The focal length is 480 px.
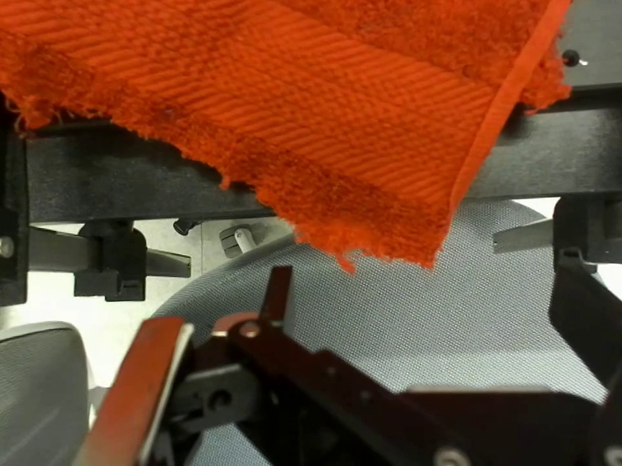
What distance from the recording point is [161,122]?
19.5 cm

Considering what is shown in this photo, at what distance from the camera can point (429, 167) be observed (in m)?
0.187

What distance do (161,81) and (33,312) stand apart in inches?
35.60

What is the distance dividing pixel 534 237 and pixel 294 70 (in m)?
0.198

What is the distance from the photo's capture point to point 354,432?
0.077 meters

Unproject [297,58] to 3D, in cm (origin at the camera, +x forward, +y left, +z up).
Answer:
(18.6, 0.5, 6.8)

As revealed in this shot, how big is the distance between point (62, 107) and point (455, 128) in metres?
0.156

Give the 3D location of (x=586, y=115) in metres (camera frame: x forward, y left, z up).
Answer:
(0.195, -0.117, 0.050)

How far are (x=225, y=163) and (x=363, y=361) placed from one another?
0.282 metres

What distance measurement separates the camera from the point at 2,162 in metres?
0.184

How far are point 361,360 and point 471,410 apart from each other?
34.8 centimetres

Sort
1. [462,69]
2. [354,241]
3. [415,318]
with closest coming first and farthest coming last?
[462,69] → [354,241] → [415,318]

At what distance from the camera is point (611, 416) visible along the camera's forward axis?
7.5 centimetres

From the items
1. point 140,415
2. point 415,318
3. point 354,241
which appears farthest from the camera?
point 415,318

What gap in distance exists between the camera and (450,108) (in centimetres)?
18.3

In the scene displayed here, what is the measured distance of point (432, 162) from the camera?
187mm

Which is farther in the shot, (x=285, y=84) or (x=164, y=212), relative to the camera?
(x=164, y=212)

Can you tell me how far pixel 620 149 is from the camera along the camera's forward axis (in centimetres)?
19.3

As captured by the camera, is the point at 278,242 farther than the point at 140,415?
Yes

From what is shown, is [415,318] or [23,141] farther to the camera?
[415,318]

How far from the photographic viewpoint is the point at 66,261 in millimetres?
225

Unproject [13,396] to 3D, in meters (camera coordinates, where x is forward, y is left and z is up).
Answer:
(0.285, 0.170, -0.094)

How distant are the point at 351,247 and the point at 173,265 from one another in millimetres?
216
